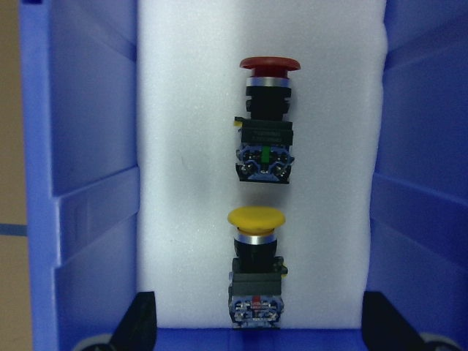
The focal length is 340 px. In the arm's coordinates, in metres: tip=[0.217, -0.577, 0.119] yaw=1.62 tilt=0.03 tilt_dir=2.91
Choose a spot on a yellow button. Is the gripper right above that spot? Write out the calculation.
Yellow button: pixel (254, 219)
Where the gripper would land: (255, 256)
Offset right in the image ≈ -0.001 m
Offset up in the image ≈ 0.024 m
Image right, in the arm's axes = (cos(yaw), sin(yaw)) = (cos(1.62), sin(1.62)) = (-0.049, 0.999)
Image up, in the arm's axes = (-sin(yaw), cos(yaw)) = (-0.999, -0.049)
Move = offset right × image right + offset up × image up = -0.001 × (-0.049, 0.999) + 0.024 × (-0.999, -0.049) = (-0.024, -0.002) m
Target = tip + move = (0.217, -0.577) + (-0.024, -0.002) = (0.193, -0.579) m
Distance to move = √((-0.024)² + (-0.002)²) = 0.024 m
Lined up (within 0.02 m)? 0.024 ≥ 0.02, so no
